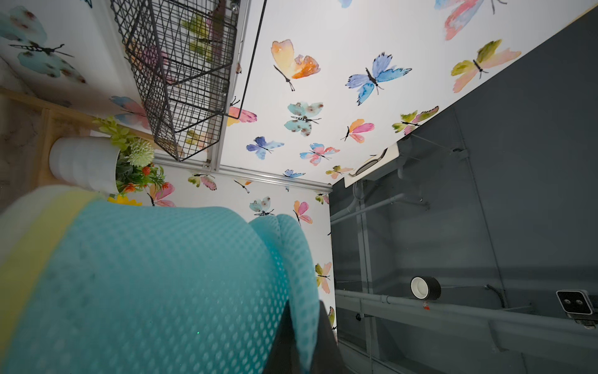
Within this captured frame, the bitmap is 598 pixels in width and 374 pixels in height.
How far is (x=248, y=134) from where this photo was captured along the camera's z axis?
67.9 centimetres

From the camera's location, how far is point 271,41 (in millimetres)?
417

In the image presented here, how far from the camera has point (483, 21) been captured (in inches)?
15.11

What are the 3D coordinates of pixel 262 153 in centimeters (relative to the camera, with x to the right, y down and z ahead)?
(-14.6, -12.9, 78.5)

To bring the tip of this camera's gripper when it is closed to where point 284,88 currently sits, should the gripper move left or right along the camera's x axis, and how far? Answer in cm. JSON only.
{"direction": "left", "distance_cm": 4.3}

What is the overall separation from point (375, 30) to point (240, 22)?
249mm

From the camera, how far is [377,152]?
78.0cm

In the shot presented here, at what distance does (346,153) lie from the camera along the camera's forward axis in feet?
2.57

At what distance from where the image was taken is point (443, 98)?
543 mm

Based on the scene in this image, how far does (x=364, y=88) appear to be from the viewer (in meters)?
0.52

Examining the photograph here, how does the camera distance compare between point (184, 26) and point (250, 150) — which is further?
point (250, 150)

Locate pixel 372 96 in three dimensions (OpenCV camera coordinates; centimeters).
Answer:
(18.5, -22.8, 54.4)

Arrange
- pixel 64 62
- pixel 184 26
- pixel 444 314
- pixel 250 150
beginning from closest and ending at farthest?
pixel 184 26
pixel 64 62
pixel 250 150
pixel 444 314

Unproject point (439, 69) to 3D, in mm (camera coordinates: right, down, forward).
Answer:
(309, -256, 471)

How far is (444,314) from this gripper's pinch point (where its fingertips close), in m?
2.17

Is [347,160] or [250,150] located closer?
[250,150]

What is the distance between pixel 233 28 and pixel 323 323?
424 mm

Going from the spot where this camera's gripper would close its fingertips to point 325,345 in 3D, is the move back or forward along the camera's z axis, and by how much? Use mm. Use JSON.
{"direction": "back", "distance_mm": 30}

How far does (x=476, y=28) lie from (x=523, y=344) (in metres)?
1.89

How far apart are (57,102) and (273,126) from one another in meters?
0.52

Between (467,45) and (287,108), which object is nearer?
(467,45)

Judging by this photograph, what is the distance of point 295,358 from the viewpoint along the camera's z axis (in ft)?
0.21

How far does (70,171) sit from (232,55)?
40.9 centimetres

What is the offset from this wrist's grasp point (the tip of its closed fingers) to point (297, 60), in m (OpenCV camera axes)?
(-0.010, -0.315, 0.360)

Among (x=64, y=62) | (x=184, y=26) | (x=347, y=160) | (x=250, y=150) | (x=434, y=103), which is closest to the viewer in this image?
(x=184, y=26)

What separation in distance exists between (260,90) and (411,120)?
442 millimetres

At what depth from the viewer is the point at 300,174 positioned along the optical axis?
0.93 meters
